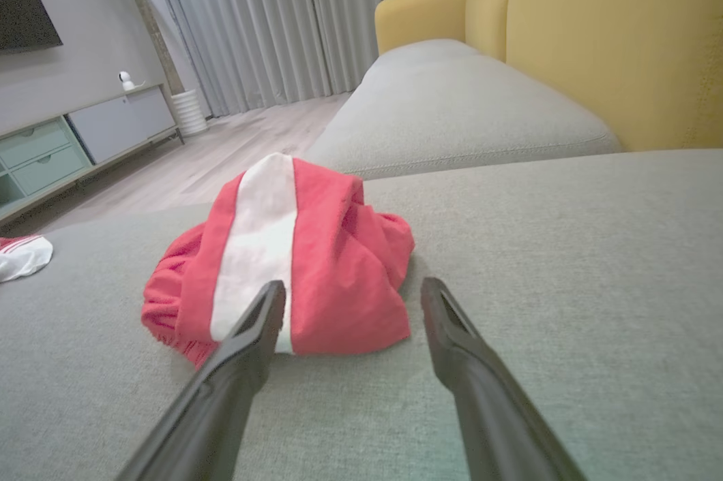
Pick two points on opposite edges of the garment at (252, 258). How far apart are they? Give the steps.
Actual size ~ 16.6 cm
Edges: (157, 266), (413, 245)
Size in pixels = sqrt((413 - 157)**2 + (266 - 245)**2) = 257 px
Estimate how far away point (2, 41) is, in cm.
176.5
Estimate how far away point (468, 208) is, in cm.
29.2
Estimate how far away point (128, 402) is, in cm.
19.7
